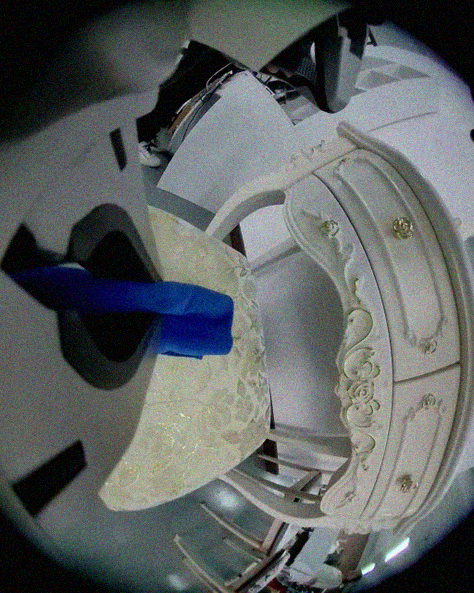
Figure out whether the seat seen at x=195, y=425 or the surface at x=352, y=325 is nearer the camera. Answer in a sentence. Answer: It looks like the seat seen at x=195, y=425 is nearer.
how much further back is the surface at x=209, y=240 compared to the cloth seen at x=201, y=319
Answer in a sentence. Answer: The gap is 3.1in.
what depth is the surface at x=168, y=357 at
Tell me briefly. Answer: 4.2in or so.
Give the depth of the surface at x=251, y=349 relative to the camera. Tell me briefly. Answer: Depth: 7.3in.
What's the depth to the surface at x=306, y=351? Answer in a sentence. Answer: It's about 23.2in away.
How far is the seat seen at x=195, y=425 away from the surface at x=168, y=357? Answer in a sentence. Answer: I get 2.8in.
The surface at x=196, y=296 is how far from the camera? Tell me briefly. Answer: 4.2in.
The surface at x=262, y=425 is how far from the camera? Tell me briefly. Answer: About 6.2in from the camera.
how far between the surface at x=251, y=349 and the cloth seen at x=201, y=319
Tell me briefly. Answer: 4.0in or so.
